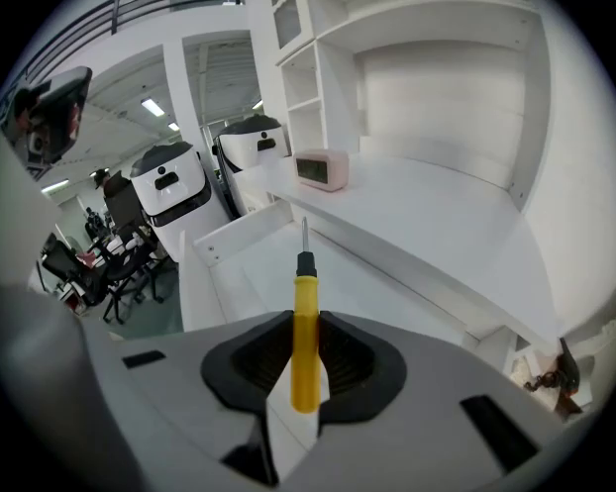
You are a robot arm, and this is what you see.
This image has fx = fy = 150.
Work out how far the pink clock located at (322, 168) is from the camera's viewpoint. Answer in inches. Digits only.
10.5
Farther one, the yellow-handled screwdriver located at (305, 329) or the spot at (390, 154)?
spot at (390, 154)
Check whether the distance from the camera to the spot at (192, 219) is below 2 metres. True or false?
true
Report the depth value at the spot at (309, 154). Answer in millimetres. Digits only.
273
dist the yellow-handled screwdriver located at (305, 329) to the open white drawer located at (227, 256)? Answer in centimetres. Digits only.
33.9
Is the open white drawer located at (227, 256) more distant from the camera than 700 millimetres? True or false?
false
